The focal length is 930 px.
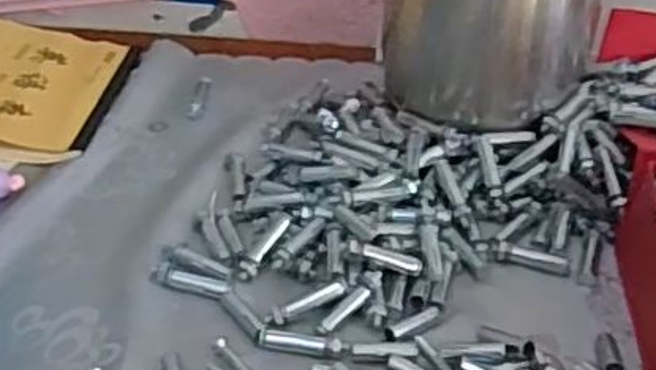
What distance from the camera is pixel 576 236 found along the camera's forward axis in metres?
0.671

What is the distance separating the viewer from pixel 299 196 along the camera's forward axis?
66.7 centimetres

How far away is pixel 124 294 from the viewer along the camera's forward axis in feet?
1.945

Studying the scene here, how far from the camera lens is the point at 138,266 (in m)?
0.614

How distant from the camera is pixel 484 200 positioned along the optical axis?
69.2cm

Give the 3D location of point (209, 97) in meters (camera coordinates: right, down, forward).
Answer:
(-0.101, -0.074, 0.787)

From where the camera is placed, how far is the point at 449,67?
720mm

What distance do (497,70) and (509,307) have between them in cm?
19.7

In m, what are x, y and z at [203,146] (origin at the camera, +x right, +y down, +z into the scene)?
(-0.100, -0.031, 0.739)

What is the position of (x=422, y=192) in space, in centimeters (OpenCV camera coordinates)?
(6.9, 0.5, 68.1)

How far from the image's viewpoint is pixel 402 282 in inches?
23.96

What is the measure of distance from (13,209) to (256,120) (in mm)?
212

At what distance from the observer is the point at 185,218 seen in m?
0.649

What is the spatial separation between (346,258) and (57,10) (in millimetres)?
450

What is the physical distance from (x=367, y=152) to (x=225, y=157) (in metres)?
0.114

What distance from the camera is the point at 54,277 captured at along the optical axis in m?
0.604

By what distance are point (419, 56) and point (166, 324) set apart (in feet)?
0.950

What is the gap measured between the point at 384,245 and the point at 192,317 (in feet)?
0.445
